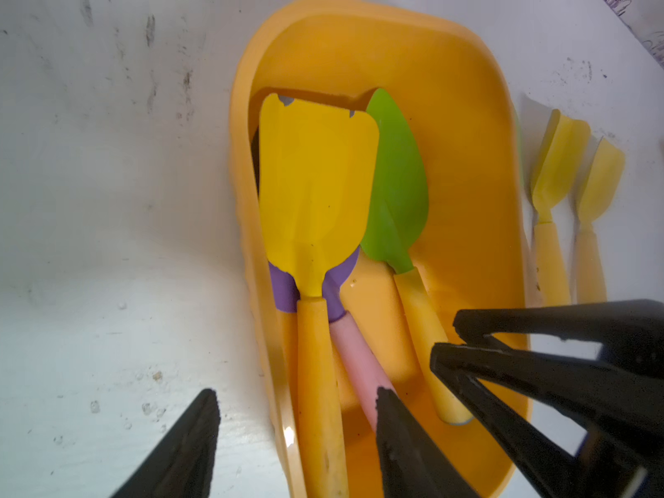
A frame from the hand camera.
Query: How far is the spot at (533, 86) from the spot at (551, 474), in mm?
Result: 334 millimeters
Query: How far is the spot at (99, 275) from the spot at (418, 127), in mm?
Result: 212 millimeters
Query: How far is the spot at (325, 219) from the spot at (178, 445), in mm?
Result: 124 millimeters
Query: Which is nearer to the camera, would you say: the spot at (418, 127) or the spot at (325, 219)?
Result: the spot at (325, 219)
